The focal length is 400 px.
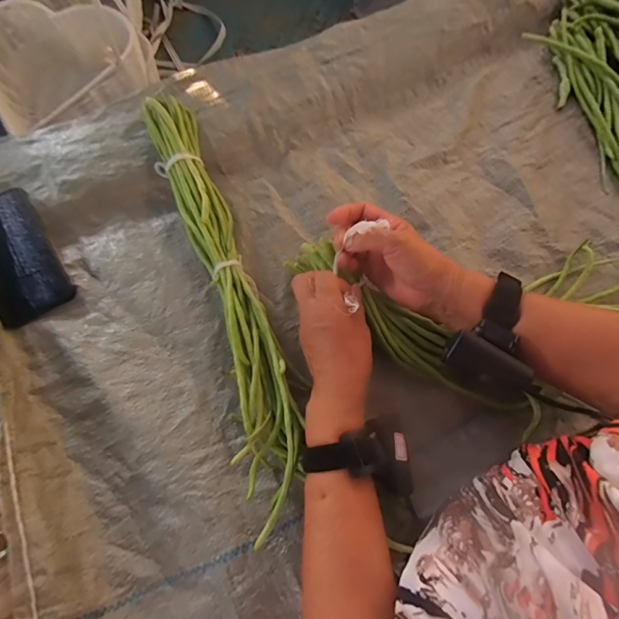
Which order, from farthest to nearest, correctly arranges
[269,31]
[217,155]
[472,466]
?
[269,31], [217,155], [472,466]

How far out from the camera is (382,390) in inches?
15.89

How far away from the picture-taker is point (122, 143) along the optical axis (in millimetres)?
526

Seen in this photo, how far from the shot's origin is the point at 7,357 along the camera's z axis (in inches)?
16.43

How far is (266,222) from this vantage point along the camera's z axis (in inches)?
19.75

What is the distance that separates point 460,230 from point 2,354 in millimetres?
530

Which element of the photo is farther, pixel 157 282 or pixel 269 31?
pixel 269 31

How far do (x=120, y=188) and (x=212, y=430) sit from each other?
335 mm

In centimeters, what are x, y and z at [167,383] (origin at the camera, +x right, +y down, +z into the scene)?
(-15.1, 7.9, 42.2)

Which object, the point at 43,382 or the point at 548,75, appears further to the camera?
the point at 548,75

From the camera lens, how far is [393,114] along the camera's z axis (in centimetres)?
57.8

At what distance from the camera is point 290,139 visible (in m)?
0.543

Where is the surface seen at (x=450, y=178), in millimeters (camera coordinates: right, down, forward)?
(184, -172, 517)

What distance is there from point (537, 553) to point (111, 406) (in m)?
0.380

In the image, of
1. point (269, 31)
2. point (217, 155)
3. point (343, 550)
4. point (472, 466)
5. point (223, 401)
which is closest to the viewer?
point (343, 550)

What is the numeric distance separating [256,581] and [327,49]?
66.3 centimetres

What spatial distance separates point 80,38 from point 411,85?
2.125 ft

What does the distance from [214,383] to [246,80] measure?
41.9cm

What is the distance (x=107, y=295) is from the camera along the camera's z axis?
0.465 meters

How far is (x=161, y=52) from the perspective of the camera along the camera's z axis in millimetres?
1021

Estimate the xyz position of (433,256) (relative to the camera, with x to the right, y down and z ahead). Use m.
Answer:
(0.118, -0.051, 0.375)

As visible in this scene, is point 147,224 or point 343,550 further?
point 147,224

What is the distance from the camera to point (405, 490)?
14.11 inches
